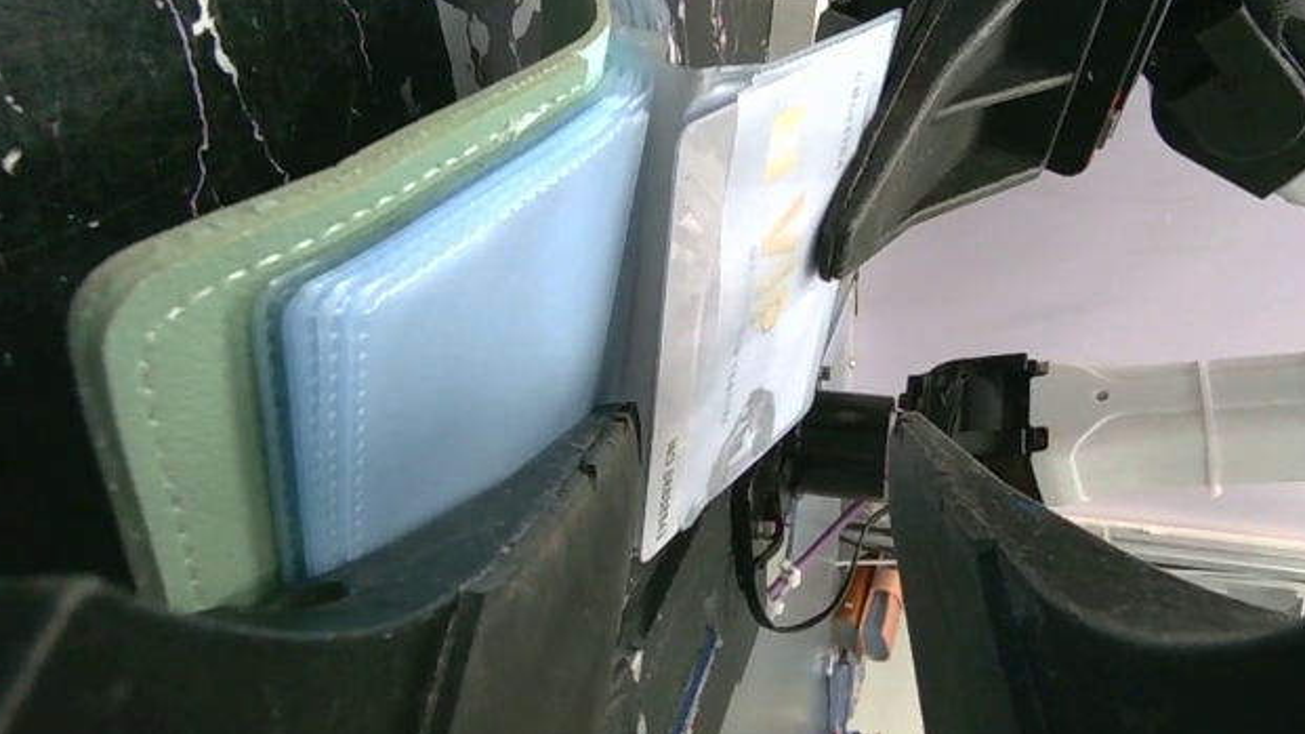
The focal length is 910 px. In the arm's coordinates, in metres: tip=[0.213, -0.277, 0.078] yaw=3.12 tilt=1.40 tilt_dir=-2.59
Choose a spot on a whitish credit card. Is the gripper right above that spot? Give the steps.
Whitish credit card: at (751, 291)
Spot straight below the gripper: (695, 420)
Gap right in the picture: about 0.008 m
Gap up in the picture: about 0.021 m
Picture right, in the arm's axes = (cos(yaw), sin(yaw)) = (cos(3.12), sin(3.12)) = (-1.000, 0.022)
Picture up, in the arm's axes = (-sin(yaw), cos(yaw)) = (-0.022, -1.000)
Move = gap right * picture right + gap up * picture up = 0.008 * (-1.000, 0.022) + 0.021 * (-0.022, -1.000) = (-0.008, -0.021) m
Goal = tip + move = (0.213, -0.277) + (-0.008, -0.021) = (0.205, -0.298) m
Distance to move = sqrt((-0.008)^2 + (-0.021)^2) = 0.022 m
Lined up (within 0.02 m)? 0.022 >= 0.02, so no
